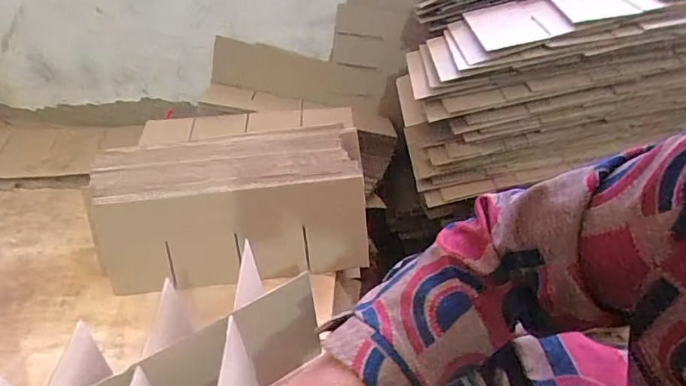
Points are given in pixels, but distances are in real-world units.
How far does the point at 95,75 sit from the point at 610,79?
869mm

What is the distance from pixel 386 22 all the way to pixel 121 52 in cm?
48.9

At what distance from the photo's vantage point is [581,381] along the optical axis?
424mm

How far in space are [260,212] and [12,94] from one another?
0.643 metres

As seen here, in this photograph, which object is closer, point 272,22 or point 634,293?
point 634,293

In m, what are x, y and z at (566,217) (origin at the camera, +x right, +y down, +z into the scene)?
(0.136, 0.015, 0.310)

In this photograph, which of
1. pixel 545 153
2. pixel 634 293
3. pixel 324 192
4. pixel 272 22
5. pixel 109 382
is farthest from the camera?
pixel 272 22

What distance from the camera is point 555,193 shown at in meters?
0.323

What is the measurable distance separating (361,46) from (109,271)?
1.856ft

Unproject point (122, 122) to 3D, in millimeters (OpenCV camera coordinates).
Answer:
(-440, -140, 1016)

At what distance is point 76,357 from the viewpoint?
481 mm

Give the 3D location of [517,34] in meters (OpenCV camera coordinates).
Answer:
(0.246, -0.224, 0.716)

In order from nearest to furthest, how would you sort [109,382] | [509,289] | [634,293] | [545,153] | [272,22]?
[634,293] < [509,289] < [109,382] < [545,153] < [272,22]

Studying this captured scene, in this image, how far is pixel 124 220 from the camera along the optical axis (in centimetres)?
65.5

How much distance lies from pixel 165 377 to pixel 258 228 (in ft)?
0.787

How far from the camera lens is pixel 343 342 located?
0.326 meters

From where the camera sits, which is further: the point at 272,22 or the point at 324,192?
the point at 272,22

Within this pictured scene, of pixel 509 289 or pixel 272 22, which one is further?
pixel 272 22

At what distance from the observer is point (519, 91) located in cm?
68.5

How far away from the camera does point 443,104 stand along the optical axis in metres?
0.705

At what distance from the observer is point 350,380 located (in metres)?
0.311

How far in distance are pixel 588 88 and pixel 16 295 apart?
82.7cm

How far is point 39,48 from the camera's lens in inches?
35.94
